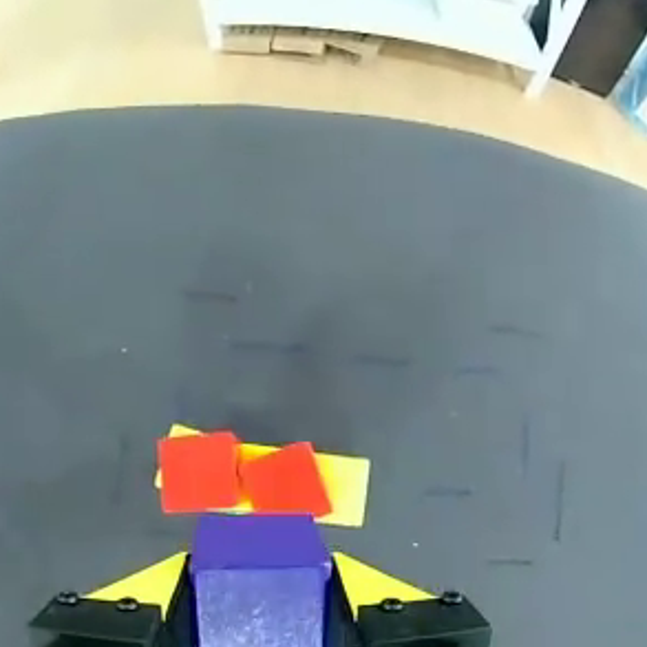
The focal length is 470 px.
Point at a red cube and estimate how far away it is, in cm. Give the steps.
Position in the image: (197, 467)
Opposite edges: (161, 475), (236, 469)
Span in pixels = sqrt((236 - 161)**2 + (475 - 469)**2) = 75 px
True span ~ 2.9 cm
Depth = focal length * true span / span in pixels = 470 * 2.9 / 75 = 18.2 cm
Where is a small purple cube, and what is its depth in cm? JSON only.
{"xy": [259, 570], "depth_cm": 9.5}
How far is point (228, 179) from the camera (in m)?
0.332
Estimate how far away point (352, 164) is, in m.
0.330
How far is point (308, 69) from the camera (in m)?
1.201
